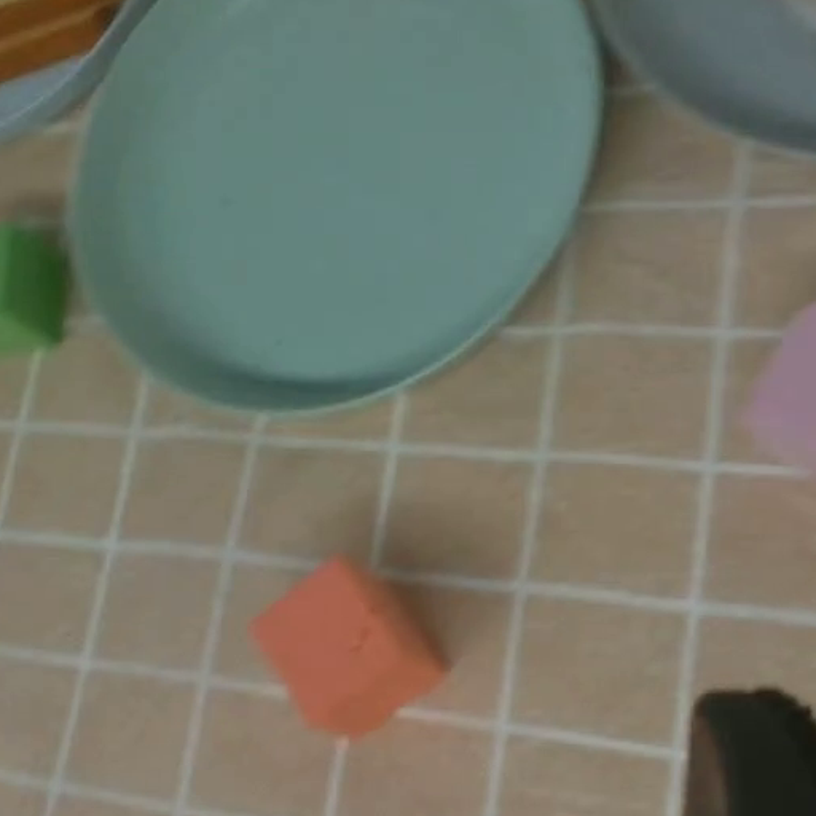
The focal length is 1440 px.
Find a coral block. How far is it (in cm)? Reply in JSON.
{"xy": [351, 654], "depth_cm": 39.1}
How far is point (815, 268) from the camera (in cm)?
40.2
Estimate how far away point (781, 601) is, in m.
0.380
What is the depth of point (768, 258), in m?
0.408
